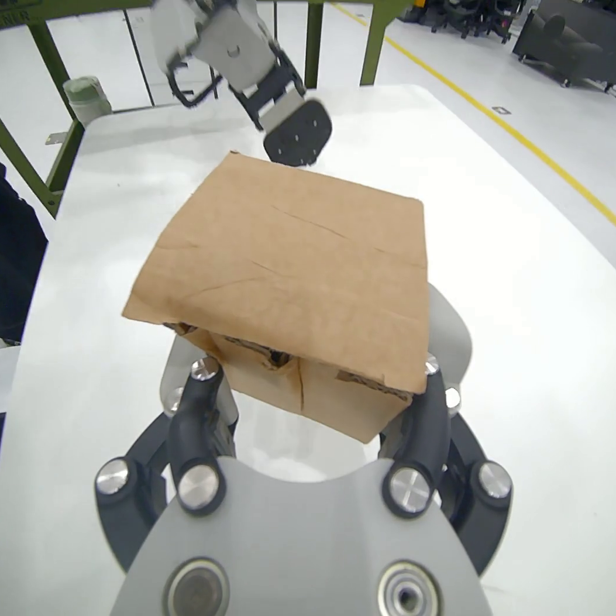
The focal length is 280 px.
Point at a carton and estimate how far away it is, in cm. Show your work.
Location: (296, 272)
Opposite edges: (165, 229), (428, 336)
Apparent size = √((428 − 165)² + (336 − 229)²) = 284 px
True size ≈ 8.3 cm
Depth = focal length × true size ÷ apparent size = 280 × 8.3 ÷ 284 = 8.2 cm
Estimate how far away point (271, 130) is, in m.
0.223
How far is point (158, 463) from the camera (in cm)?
7.6
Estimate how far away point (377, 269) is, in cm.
8.5
